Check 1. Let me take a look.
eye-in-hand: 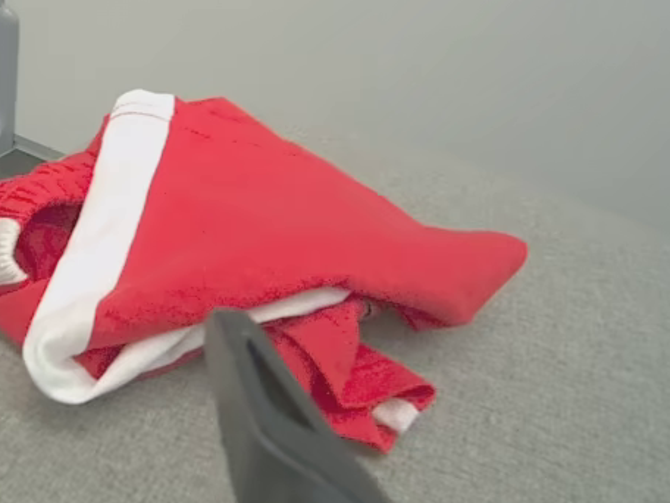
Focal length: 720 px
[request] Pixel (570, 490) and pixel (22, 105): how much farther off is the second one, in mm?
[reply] 685
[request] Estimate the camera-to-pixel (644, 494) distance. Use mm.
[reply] 263
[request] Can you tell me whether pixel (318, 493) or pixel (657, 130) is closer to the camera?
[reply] pixel (318, 493)
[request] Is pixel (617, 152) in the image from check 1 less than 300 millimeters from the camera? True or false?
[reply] False.
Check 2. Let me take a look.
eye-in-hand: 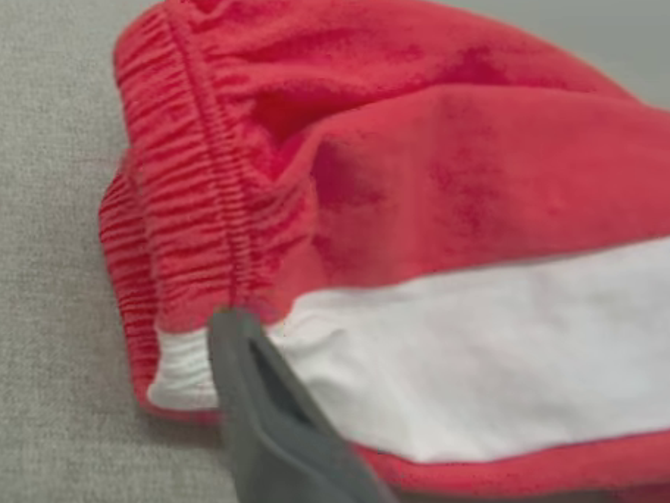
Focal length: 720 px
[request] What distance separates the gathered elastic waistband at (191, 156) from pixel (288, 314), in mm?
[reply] 37
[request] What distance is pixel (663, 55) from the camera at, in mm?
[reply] 891
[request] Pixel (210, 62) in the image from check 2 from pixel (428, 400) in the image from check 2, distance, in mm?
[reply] 81
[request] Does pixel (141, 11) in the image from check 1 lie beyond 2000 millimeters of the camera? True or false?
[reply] False.
